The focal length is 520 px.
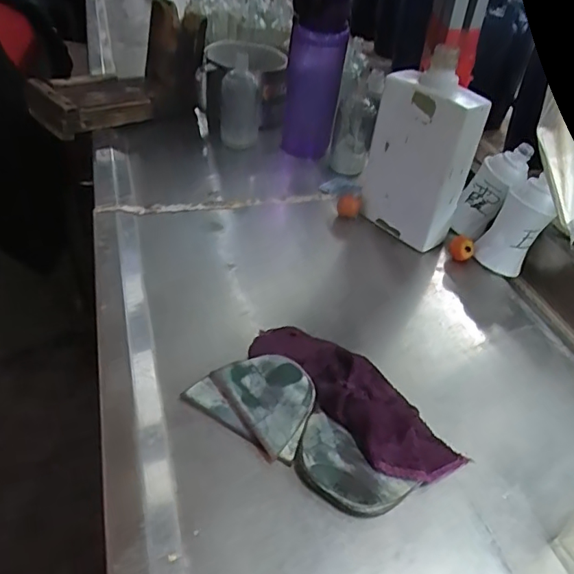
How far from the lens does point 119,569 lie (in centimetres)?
30.7

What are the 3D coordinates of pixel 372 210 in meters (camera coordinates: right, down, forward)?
(0.103, -0.092, 0.620)

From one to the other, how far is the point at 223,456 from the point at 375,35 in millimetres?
970

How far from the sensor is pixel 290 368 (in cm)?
41.3

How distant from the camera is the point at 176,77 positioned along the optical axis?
0.790 meters

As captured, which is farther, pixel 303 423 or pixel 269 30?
pixel 269 30

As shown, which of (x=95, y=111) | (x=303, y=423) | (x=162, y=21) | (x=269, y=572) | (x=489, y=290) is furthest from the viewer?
(x=162, y=21)

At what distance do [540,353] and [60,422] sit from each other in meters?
0.920

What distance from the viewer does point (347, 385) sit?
41.6cm

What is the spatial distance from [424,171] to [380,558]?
1.244ft

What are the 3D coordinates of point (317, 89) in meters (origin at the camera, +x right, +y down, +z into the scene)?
(0.041, -0.262, 0.679)

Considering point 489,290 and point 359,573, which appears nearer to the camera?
point 359,573

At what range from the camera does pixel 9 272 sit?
1.231 metres

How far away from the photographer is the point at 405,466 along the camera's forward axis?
0.375 metres

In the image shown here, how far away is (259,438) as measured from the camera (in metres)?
0.380

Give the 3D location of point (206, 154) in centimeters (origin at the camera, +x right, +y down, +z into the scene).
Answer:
(-11.6, -19.1, 74.4)

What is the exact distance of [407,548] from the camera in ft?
1.113

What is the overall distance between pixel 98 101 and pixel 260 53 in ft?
1.172

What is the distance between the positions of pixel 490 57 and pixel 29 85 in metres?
0.668

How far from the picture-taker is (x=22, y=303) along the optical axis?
4.255 feet

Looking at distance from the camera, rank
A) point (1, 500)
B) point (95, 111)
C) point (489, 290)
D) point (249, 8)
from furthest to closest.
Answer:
point (249, 8) > point (1, 500) > point (95, 111) > point (489, 290)
